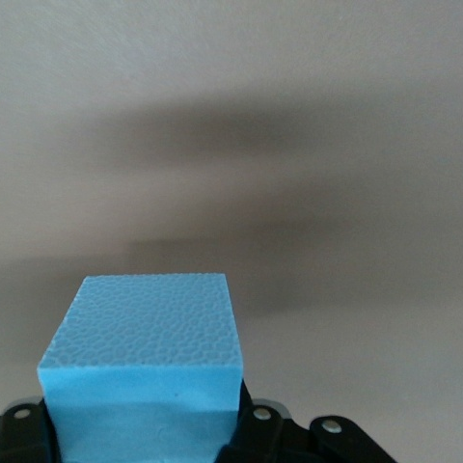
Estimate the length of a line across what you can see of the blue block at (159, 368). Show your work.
True size ≈ 6.1 cm
Opposite edges: (38, 368), (242, 368)
Size in pixels = 242 − 38 = 204 px
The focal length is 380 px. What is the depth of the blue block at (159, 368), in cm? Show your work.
Distance = focal length × true size ÷ size in pixels = 380 × 6.1 ÷ 204 = 11.4 cm
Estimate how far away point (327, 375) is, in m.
0.269
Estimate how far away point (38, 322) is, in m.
0.248
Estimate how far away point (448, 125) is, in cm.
19.7
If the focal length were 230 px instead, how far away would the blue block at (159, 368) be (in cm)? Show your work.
Distance = focal length × true size ÷ size in pixels = 230 × 6.1 ÷ 204 = 6.9 cm
